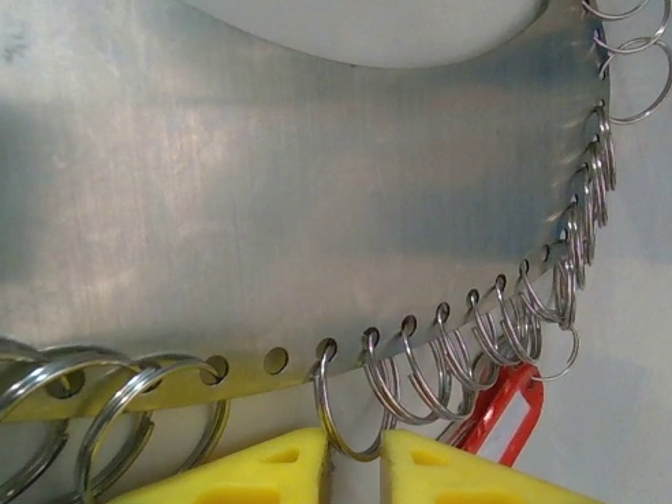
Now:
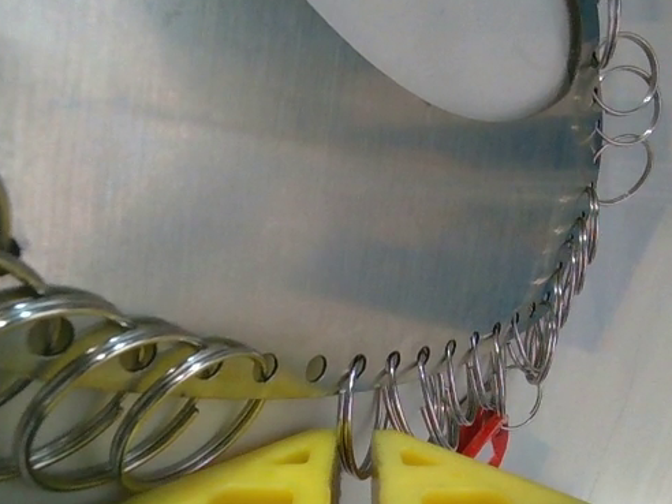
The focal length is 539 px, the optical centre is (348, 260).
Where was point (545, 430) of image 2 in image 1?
[610, 348]
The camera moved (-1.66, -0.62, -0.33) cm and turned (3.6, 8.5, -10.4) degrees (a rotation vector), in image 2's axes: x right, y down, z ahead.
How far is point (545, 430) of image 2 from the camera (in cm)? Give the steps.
Same point in image 1: (610, 348)
Lens distortion: small
Corrected for the turn = (610, 348) rotated by (-3.6, -8.5, 10.4) degrees = (499, 414)
Shift in x = 499 − 545 = -46 px
Pixels from centre = 499 − 348 = 151 px
Depth = (focal length × move right − pixels from centre × move ahead) / shift = (539 × (-1.66) − 151 × (-0.33)) / (-46) = (-894.74 − (-49.83)) / (-46) = -844.91 / (-46) = 18.4 cm
